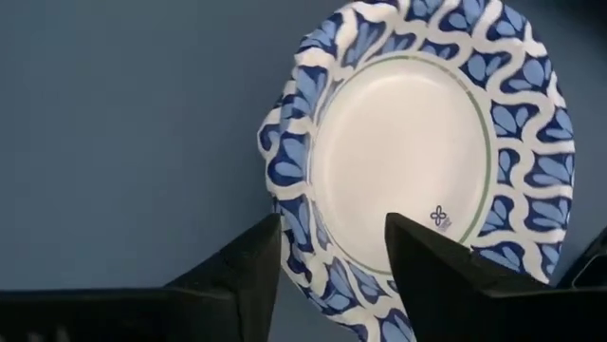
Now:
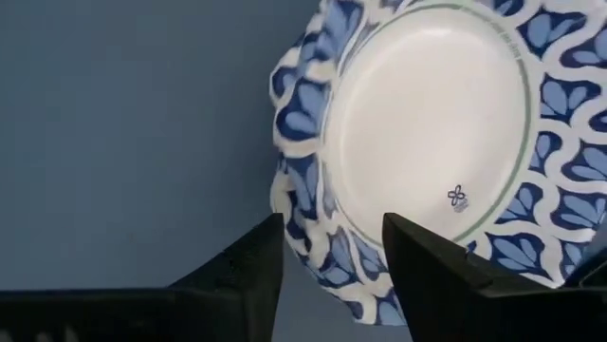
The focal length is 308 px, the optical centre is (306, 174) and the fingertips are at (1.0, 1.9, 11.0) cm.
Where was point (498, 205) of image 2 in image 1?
[478, 219]
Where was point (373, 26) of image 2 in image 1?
[338, 82]
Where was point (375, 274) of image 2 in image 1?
[374, 297]
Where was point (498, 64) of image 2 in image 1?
[451, 98]
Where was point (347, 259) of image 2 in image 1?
[346, 286]
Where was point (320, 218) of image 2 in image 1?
[316, 250]
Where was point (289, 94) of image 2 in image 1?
[276, 147]
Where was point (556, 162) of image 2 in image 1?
[518, 174]
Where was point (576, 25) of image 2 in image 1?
[504, 60]
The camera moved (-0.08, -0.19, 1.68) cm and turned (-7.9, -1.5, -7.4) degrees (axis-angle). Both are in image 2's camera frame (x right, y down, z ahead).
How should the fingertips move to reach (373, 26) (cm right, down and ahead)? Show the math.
Match in image 1: (338, 82)
Lens distortion: small
Without the rotation = (338, 82) rotated by (7.9, 1.5, 7.4) degrees = (363, 39)
Parallax in y = 39 - 26 = 13 px
Pixels from centre = 39 - 174 = -135 px
Depth = (focal length · move down - pixels from centre · move ahead) / parallax = (308 · (-0.19) - (-135) · 1.68) / 13 = (-58.52 - (-226.8)) / 13 = 168.28 / 13 = 12.9 cm
Right of the camera = (x - centre x) · depth / focal length = (373 - 306) · 12.9 / 308 = 2.8 cm
Down from the camera = (y - centre y) · depth / focal length = (26 - 174) · 12.9 / 308 = -6.2 cm
From the fingertips = (right, down, depth) - fingertips = (2.8, -6.2, 12.9) - (1.0, 1.9, 11.0) = (1.8, -8.1, 1.9) cm
Between the fingers? no
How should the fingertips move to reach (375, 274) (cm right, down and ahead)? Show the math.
Match in image 1: (374, 297)
Lens distortion: small
Without the rotation = (374, 297) rotated by (7.9, 1.5, 7.4) degrees = (366, 258)
Parallax in y = 258 - 274 = -16 px
Pixels from centre = 258 - 174 = 84 px
Depth = (focal length · move down - pixels from centre · move ahead) / parallax = (308 · (-0.19) - 84 · 1.68) / (-16) = (-58.52 - 141.12) / (-16) = -199.64 / (-16) = 12.5 cm
Right of the camera = (x - centre x) · depth / focal length = (375 - 306) · 12.5 / 308 = 2.8 cm
Down from the camera = (y - centre y) · depth / focal length = (274 - 174) · 12.5 / 308 = 4.1 cm
From the fingertips = (right, down, depth) - fingertips = (2.8, 4.1, 12.5) - (1.0, 1.9, 11.0) = (1.8, 2.2, 1.5) cm
Between the fingers? no
